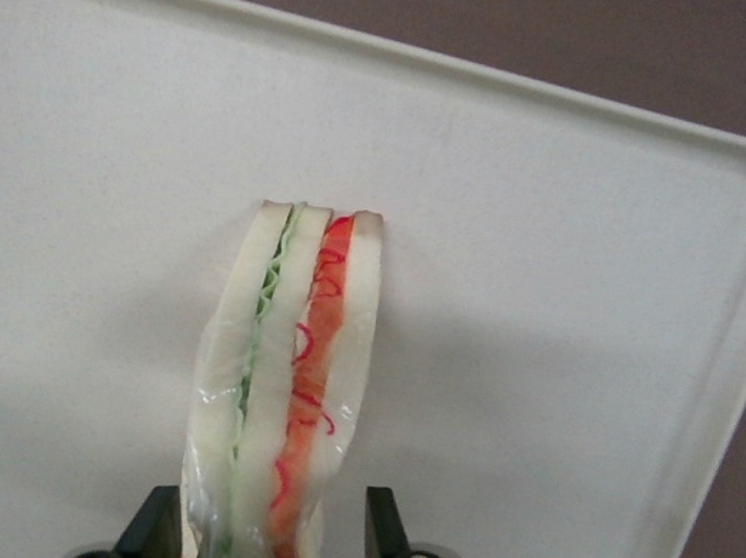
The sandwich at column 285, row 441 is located 2.7 centimeters from the end effector's fingertips.
